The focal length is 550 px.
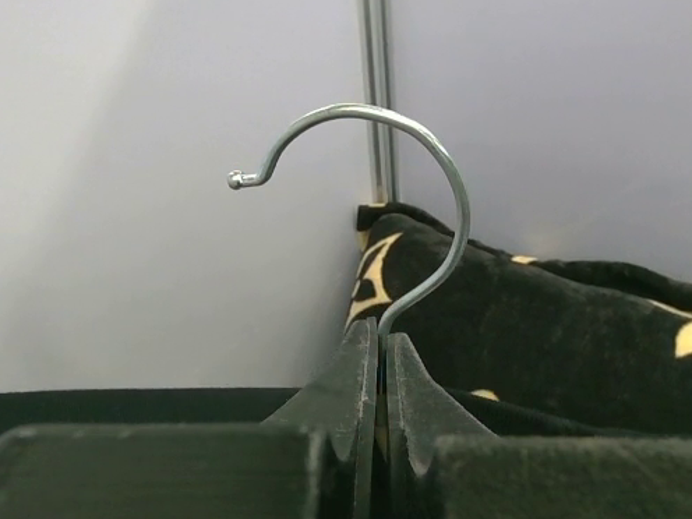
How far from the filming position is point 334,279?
795 mm

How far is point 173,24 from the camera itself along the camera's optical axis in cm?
51.9

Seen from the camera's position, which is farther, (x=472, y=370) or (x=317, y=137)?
(x=317, y=137)

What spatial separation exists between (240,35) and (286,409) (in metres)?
0.56

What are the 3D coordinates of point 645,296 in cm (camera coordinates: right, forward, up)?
(32.0, 55.8, -4.0)

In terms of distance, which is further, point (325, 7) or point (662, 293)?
point (325, 7)

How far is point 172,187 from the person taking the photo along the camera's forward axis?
1.841 ft

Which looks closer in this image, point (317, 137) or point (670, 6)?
point (670, 6)

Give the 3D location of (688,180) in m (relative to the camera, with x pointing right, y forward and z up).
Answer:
(0.362, 0.549, 0.084)

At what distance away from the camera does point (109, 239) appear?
20.65 inches

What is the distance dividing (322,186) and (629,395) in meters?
0.44

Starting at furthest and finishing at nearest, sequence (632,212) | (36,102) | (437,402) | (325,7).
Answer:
(325,7)
(632,212)
(36,102)
(437,402)

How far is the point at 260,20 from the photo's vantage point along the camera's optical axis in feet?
1.93

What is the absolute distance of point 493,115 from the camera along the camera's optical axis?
662mm

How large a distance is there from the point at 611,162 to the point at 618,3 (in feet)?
0.54

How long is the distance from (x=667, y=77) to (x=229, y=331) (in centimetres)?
55.3

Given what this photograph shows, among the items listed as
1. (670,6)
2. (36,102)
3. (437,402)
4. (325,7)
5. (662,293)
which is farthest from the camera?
(325,7)

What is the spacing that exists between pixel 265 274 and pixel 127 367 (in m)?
0.19

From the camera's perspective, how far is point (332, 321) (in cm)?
81.9

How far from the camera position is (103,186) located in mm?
508

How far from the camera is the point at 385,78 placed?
72.3cm

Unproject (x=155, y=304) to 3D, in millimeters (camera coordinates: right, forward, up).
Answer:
(-197, 579, -47)

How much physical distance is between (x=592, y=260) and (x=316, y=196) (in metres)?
0.35
